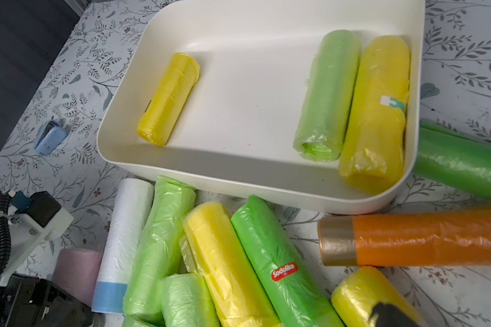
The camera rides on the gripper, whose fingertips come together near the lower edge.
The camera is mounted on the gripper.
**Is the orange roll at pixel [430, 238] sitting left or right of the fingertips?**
right

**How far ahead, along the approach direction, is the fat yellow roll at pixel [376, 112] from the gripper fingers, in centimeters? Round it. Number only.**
21

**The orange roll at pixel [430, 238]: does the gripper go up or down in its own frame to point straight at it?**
down

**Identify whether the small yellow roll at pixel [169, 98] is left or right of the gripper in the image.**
left

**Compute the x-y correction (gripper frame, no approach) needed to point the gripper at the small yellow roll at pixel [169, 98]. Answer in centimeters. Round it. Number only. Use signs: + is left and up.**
(9, -4)

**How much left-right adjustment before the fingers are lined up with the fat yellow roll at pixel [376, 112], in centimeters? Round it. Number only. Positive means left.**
-14

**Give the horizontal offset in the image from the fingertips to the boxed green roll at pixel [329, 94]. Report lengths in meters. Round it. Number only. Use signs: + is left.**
-0.10

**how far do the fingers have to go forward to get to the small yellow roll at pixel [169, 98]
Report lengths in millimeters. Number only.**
345

